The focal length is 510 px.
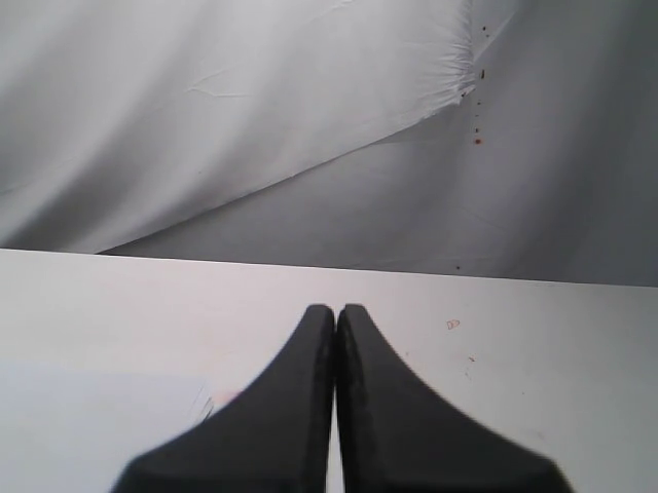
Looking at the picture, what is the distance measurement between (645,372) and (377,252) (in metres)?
0.56

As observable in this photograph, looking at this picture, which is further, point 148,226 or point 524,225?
point 148,226

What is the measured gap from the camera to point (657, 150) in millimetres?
877

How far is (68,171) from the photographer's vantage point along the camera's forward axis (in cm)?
100.9

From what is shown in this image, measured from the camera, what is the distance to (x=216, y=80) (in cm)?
92.3

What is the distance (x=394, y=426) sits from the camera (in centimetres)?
6.7

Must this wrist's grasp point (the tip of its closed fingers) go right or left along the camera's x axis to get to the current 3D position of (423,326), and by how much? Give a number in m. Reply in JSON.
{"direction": "right", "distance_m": 0.107}

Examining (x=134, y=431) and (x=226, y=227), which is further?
(x=226, y=227)

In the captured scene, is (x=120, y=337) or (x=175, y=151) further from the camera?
(x=175, y=151)

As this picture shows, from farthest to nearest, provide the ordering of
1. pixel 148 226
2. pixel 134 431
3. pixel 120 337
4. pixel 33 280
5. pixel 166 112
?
pixel 148 226, pixel 166 112, pixel 33 280, pixel 120 337, pixel 134 431

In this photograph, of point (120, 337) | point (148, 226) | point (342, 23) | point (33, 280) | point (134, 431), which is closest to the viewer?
point (134, 431)

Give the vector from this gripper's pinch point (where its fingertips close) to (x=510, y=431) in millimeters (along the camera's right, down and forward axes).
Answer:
(150, 136, 304)

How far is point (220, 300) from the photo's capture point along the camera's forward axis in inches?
24.88

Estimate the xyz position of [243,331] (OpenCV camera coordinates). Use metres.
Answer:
(-0.095, 0.116, 0.566)

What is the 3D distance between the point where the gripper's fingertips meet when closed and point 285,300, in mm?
519

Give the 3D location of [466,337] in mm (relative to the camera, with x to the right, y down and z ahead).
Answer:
(151, 121, 558)

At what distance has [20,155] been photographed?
102.2cm

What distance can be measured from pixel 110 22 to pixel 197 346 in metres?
0.66

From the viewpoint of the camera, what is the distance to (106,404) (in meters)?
0.45

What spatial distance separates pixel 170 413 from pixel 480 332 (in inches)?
13.20

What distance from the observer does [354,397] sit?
3.08 inches

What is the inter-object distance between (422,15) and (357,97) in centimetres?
16.8

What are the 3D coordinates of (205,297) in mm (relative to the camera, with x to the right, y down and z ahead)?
(-155, 88, 638)

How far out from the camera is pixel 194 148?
973 millimetres

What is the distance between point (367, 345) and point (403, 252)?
36.35 inches

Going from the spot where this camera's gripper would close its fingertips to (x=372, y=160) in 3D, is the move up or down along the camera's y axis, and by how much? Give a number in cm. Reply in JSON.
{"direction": "up", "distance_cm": 15.8}

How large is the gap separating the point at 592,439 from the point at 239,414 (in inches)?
17.34
